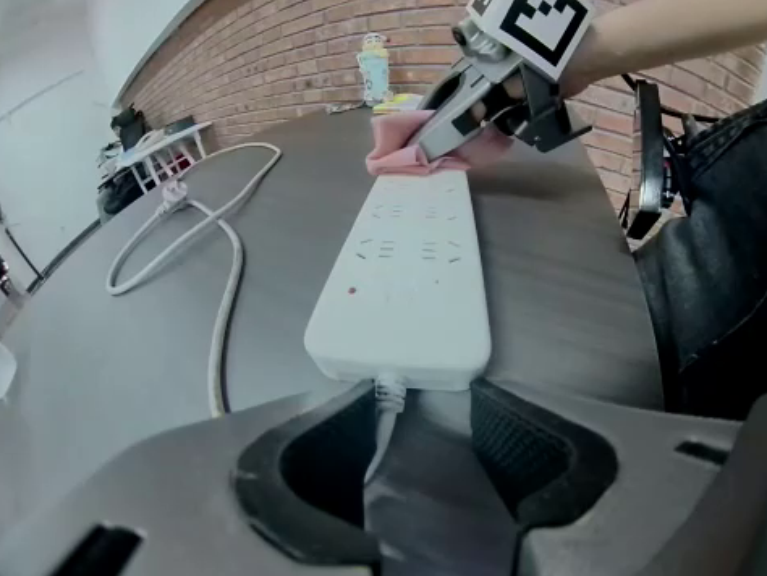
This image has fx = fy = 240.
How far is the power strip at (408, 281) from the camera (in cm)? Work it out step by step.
True size ≈ 8.3 cm
Edge pixels: (326, 281), (483, 281)
Size in the image = 483 - 326 = 157 px
Depth = focal length × true size / size in the image = 240 × 8.3 / 157 = 12.7 cm
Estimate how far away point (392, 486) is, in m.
0.081
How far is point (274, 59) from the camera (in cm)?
81.2
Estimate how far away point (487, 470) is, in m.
0.083
